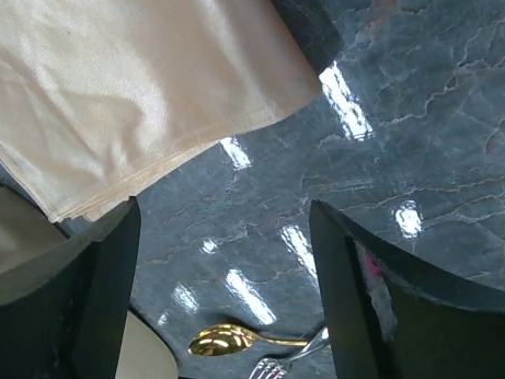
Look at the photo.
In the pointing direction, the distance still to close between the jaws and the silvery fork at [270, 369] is 0.008 metres.
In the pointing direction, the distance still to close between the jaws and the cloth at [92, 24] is 0.096 metres.
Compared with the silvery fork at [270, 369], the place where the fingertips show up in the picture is higher.
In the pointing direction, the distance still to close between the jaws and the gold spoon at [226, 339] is 0.021 metres.
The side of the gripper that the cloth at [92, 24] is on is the left.
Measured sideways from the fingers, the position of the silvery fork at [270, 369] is 0.035 metres to the right.
